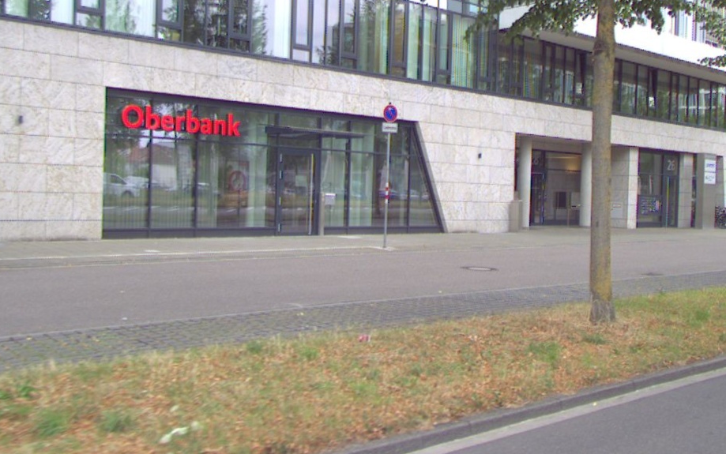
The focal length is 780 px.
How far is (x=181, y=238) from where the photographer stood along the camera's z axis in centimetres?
1885

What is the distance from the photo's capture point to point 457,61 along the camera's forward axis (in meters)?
26.7

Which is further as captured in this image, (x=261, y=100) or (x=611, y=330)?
(x=261, y=100)

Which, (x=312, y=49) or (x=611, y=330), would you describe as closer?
(x=611, y=330)

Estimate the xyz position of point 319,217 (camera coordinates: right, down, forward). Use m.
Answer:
(-1.26, -0.28, 22.59)

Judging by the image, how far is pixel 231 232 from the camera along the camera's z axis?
68.5 feet

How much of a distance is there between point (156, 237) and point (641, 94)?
75.1ft

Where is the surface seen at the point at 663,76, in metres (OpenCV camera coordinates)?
(14.57, -7.07, 38.02)

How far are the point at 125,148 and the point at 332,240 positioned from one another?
221 inches

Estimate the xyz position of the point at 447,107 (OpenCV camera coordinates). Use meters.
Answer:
(2.77, -3.76, 25.57)

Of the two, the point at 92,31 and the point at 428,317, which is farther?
the point at 92,31

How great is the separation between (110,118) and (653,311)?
13893 mm

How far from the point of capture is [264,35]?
22.7m

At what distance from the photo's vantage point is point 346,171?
23.7m

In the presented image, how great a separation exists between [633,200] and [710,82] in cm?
1043

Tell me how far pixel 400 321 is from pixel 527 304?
2248 millimetres

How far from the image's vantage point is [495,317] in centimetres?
880

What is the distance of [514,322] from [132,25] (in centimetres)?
1391

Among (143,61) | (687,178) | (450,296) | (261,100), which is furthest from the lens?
(687,178)

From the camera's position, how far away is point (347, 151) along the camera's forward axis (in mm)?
23643

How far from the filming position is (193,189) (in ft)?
66.7

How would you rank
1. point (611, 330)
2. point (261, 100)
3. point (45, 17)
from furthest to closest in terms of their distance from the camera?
1. point (261, 100)
2. point (45, 17)
3. point (611, 330)

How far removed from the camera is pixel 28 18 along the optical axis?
17.2m
